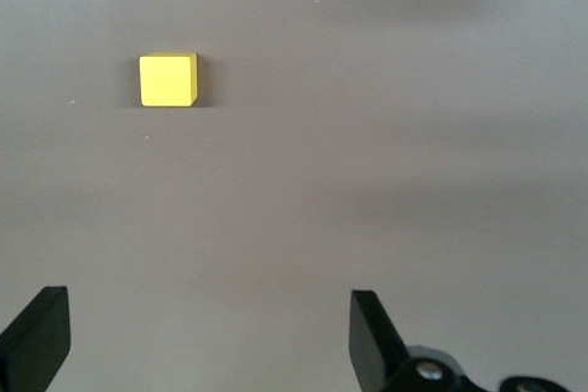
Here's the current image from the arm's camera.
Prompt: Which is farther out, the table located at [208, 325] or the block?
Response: table

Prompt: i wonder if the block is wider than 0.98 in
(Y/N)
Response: Y

